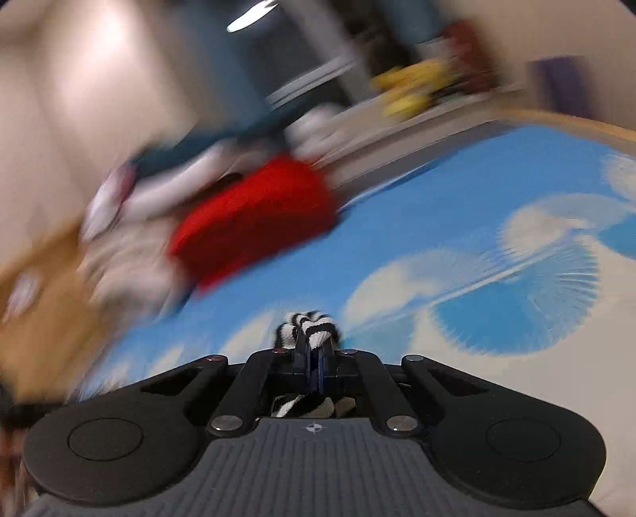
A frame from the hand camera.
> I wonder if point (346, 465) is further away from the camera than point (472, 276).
no
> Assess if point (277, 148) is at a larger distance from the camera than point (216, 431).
yes
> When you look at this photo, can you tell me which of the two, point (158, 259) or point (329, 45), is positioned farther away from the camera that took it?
point (329, 45)
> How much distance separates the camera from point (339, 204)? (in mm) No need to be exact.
990 millimetres
